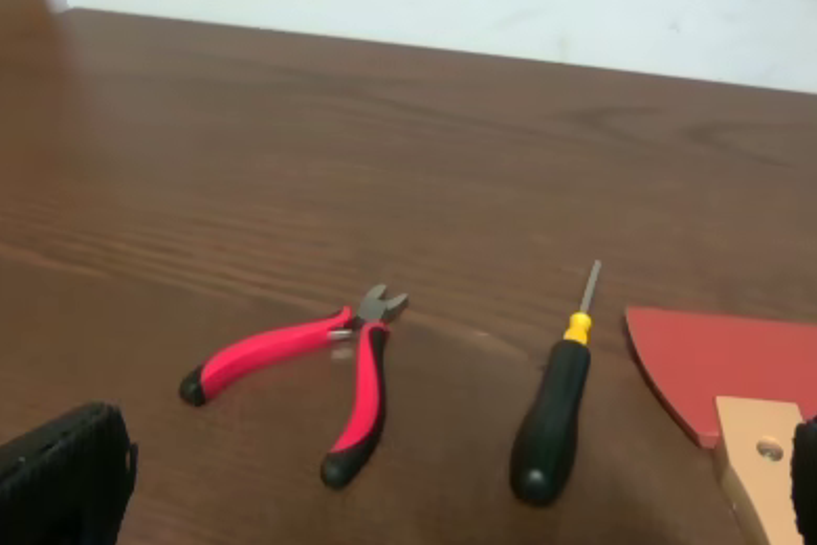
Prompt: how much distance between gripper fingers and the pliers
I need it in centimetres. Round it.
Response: 23

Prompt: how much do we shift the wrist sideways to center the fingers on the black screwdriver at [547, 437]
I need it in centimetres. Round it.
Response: right 3

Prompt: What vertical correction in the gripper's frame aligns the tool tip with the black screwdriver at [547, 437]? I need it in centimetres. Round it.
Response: down 12

